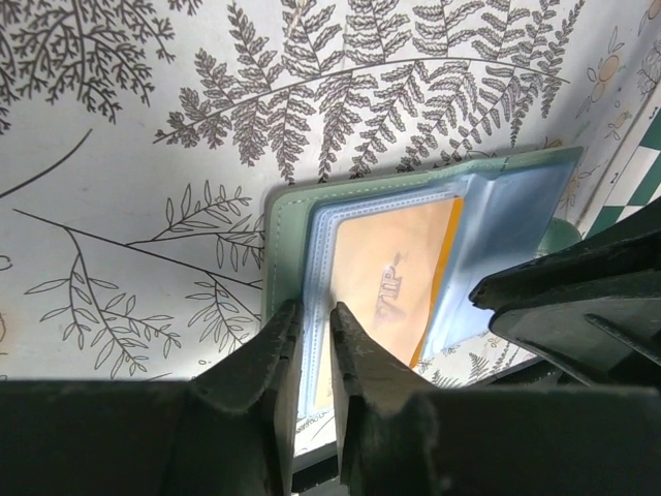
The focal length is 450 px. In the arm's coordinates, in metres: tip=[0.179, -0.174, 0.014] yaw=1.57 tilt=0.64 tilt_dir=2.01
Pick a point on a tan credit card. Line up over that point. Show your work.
Tan credit card: at (389, 242)
Spot straight below the gripper: (312, 306)
Offset right in the picture: about 0.031 m
Offset up in the picture: about 0.015 m
Picture right, in the arm's axes = (cos(yaw), sin(yaw)) = (cos(1.57), sin(1.57)) = (0.001, 1.000)
Picture up, in the arm's axes = (-sin(yaw), cos(yaw)) = (-1.000, 0.001)
Move = offset right * picture right + offset up * picture up = 0.031 * (0.001, 1.000) + 0.015 * (-1.000, 0.001) = (-0.015, 0.031) m
New position = tip + move = (0.179, -0.174) + (-0.015, 0.031) = (0.164, -0.143) m
Length of the move = sqrt((-0.015)^2 + 0.031^2) = 0.034 m
Lined up to begin with (within 0.02 m)? 0.034 >= 0.02, so no
